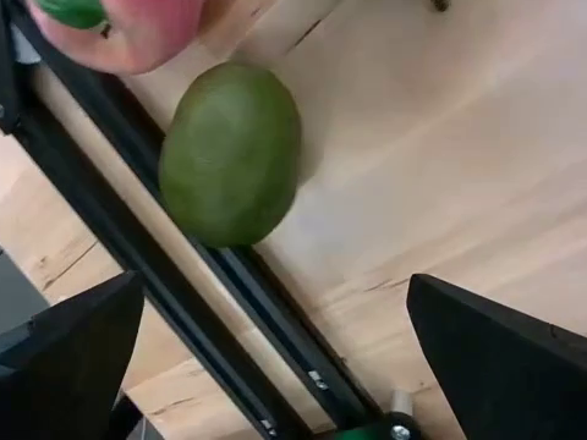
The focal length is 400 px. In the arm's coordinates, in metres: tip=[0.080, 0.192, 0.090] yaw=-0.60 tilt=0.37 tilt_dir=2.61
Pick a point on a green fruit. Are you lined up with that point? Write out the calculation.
Green fruit: at (241, 197)
Spot straight below the gripper: (345, 187)
Offset right in the image ≈ -0.038 m
Offset up in the image ≈ 0.004 m
Image right, in the arm's axes = (cos(yaw), sin(yaw)) = (cos(-0.60), sin(-0.60)) = (0.825, -0.565)
Image up, in the arm's axes = (-sin(yaw), cos(yaw)) = (0.565, 0.825)
Move = offset right × image right + offset up × image up = -0.038 × (0.825, -0.565) + 0.004 × (0.565, 0.825) = (-0.029, 0.025) m
Target = tip + move = (0.080, 0.192) + (-0.029, 0.025) = (0.051, 0.217) m
Length of the move = √((-0.029)² + 0.025²) = 0.038 m
Lined up (within 0.02 m)? 0.038 ≥ 0.02, so no
